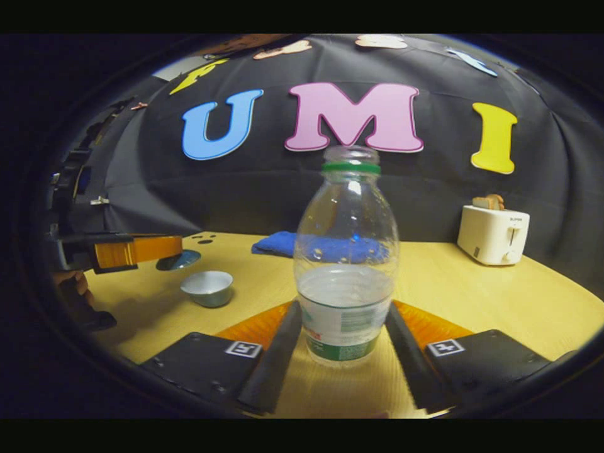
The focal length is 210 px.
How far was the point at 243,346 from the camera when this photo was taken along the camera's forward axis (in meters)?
0.075

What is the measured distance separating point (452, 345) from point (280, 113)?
2.471 feet

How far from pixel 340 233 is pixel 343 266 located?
0.062 ft

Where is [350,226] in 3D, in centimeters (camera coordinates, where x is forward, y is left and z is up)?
(10.2, -2.4, 0.1)

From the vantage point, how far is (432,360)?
5.4 centimetres

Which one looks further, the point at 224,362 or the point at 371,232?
the point at 371,232

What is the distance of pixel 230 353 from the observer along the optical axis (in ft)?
0.225

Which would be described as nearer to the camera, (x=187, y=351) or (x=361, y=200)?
(x=187, y=351)

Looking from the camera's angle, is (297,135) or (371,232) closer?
(371,232)

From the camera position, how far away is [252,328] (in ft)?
0.340

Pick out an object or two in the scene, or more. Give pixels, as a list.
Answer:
- lid (179, 260)
- clear water bottle (346, 277)
- open teacup (207, 287)

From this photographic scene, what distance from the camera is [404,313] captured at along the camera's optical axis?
11.0 cm

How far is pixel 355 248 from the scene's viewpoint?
0.099 metres

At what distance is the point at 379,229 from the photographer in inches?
4.03

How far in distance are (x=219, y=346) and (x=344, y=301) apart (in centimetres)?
6.9

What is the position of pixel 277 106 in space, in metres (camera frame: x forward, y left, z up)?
(0.601, 0.104, 0.468)

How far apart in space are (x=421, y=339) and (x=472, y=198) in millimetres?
715

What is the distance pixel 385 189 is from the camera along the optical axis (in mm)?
594
